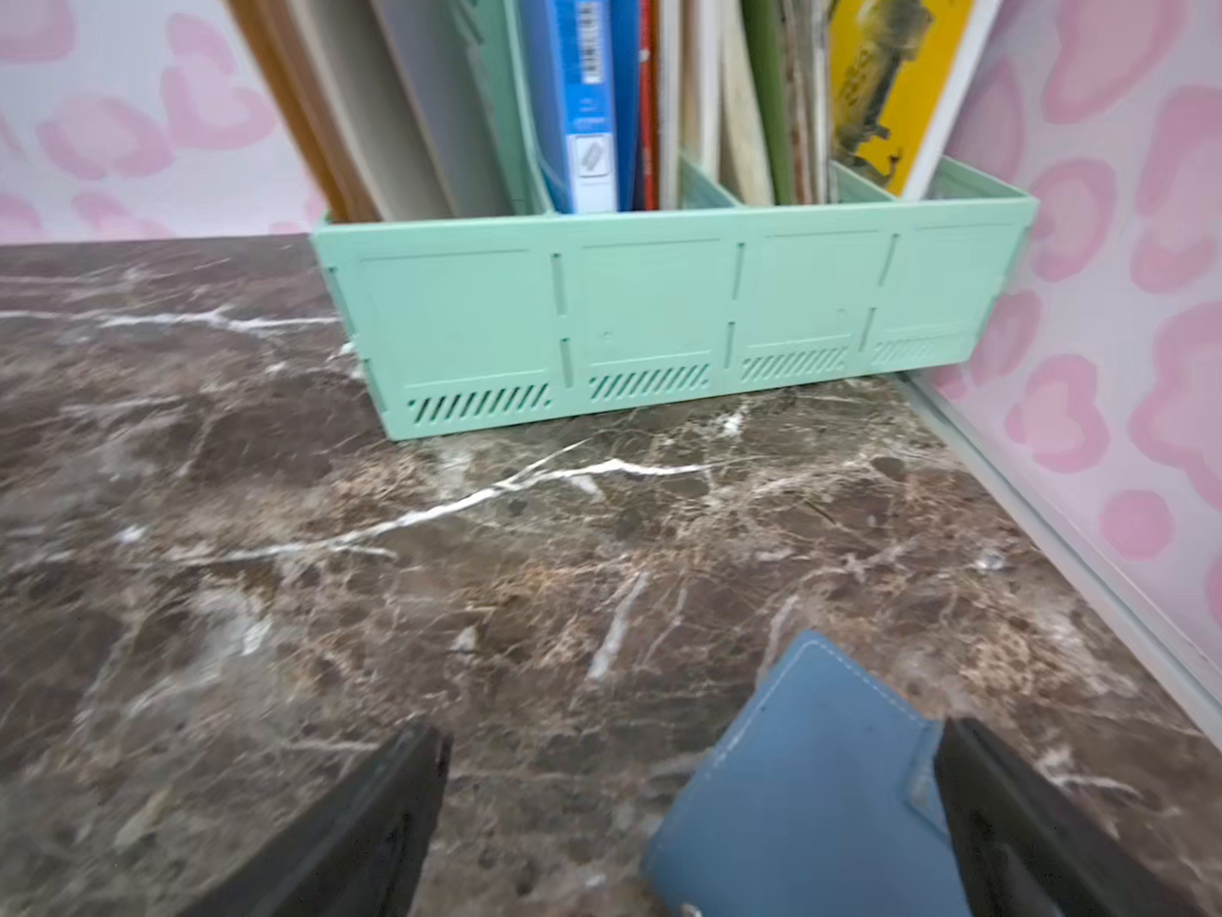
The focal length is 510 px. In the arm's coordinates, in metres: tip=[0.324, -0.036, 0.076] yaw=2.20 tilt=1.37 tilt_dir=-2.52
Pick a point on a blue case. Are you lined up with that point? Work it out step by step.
Blue case: at (813, 793)
Where the gripper would land if lowered straight down: (678, 833)
Offset right in the image ≈ 0.033 m
Offset up in the image ≈ 0.009 m
Image right, in the arm's axes = (cos(yaw), sin(yaw)) = (cos(2.20), sin(2.20)) = (-0.589, 0.808)
Image up, in the arm's axes = (-sin(yaw), cos(yaw)) = (-0.808, -0.589)
Move = offset right · image right + offset up · image up = 0.033 · (-0.589, 0.808) + 0.009 · (-0.808, -0.589) = (-0.027, 0.021) m
Target = tip + move = (0.324, -0.036) + (-0.027, 0.021) = (0.297, -0.015) m
Distance to move = √((-0.027)² + 0.021²) = 0.034 m
Lined up (within 0.02 m)? 0.034 ≥ 0.02, so no
